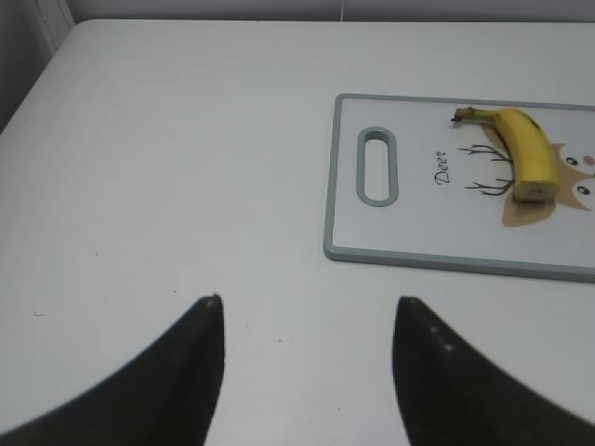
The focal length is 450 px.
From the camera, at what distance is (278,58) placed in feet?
1.982

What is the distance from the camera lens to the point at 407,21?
2.223ft

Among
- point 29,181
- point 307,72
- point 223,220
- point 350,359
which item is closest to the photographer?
point 350,359

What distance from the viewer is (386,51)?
60.8 cm

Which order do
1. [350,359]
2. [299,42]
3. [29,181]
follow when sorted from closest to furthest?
[350,359] < [29,181] < [299,42]

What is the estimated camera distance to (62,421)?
0.066 meters

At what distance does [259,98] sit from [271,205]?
0.171 metres

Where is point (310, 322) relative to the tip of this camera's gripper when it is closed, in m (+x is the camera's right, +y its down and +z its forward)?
(0.006, 0.057, 0.241)

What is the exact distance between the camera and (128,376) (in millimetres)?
80

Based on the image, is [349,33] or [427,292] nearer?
[427,292]

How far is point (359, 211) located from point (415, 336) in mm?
331

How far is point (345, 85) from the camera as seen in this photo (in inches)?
22.10

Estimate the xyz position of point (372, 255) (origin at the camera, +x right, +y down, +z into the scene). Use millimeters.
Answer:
(62, 39, 393)

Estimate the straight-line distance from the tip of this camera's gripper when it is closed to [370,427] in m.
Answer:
0.228

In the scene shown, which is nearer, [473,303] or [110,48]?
[473,303]

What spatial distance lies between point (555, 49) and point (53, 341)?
65.6 centimetres

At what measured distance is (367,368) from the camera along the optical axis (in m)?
0.337

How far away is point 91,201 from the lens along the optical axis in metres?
0.448

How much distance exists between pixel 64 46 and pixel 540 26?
0.657 m

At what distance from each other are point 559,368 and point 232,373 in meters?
0.238

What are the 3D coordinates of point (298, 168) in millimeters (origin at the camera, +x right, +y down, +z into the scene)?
(-2, -42, 471)

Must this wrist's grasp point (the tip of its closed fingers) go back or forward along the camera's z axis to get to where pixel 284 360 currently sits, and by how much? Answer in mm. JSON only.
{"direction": "forward", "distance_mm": 222}

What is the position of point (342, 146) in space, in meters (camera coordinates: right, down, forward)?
(0.045, -0.067, 0.486)

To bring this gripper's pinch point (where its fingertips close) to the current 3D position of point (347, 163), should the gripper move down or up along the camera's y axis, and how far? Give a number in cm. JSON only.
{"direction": "up", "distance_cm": 8.0}

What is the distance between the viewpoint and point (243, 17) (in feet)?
2.238

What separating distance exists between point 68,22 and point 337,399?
2.075 feet

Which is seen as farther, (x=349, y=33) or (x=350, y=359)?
(x=349, y=33)
